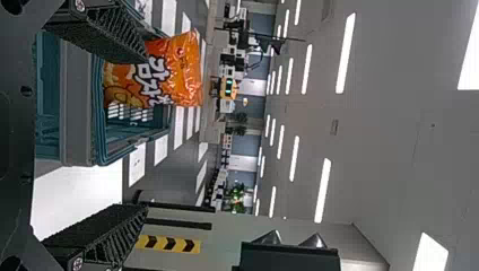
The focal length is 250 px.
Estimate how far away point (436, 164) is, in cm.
199.1
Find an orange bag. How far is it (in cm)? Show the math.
Pixel: (160, 81)
Edges: (151, 41), (153, 105)
Span in the image = √((153 − 151)² + (105 − 41)²) = 64 px
Physical span ≈ 12.7 cm
Distance from the camera = focal length × physical span ÷ span in the image = 250 × 12.7 ÷ 64 = 49.6 cm
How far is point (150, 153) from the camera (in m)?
3.025
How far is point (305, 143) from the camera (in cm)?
574.9
